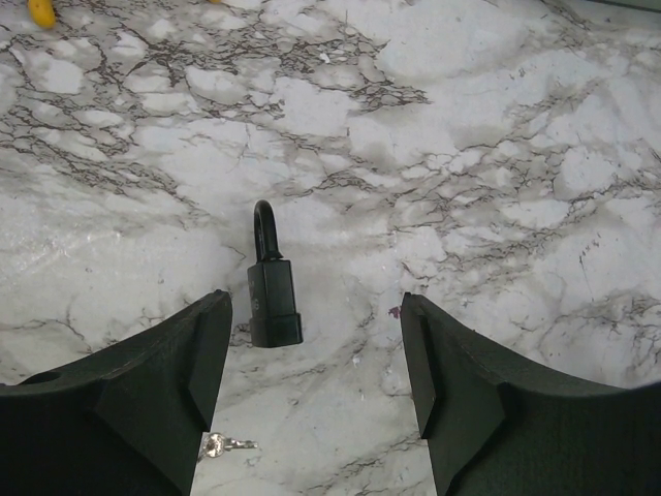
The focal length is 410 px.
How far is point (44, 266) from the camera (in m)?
0.236
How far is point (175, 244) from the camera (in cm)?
25.9
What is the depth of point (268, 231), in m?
0.245
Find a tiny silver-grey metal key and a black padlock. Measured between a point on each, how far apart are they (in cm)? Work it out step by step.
Tiny silver-grey metal key: at (214, 443), depth ≈ 25.9 cm
Black padlock: at (276, 328), depth ≈ 23.8 cm
Gap in the image plane ≈ 9.0 cm
Depth gap = 25.9 − 23.8 = 2.1 cm
Distance = √(gap in the image plane² + depth gap²) = √(9.0² + 2.1²) = 9.2 cm
